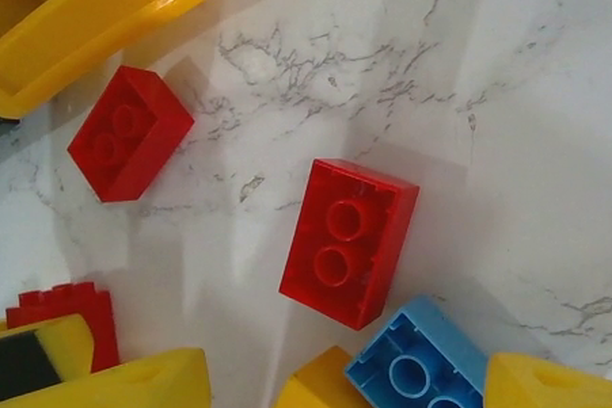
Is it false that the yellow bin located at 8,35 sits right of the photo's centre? yes
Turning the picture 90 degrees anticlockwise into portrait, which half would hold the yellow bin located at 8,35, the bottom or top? bottom
